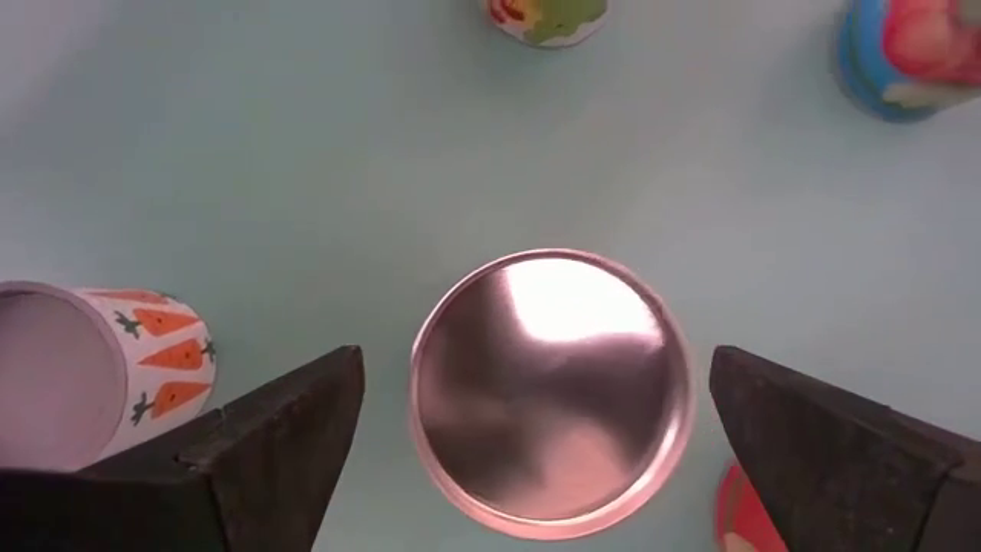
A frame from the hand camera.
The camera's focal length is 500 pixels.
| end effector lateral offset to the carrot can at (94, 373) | Left: 5.2 in. |
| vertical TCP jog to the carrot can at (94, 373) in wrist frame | Down: 0.9 in. |
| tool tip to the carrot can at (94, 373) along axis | 1.4 in. |
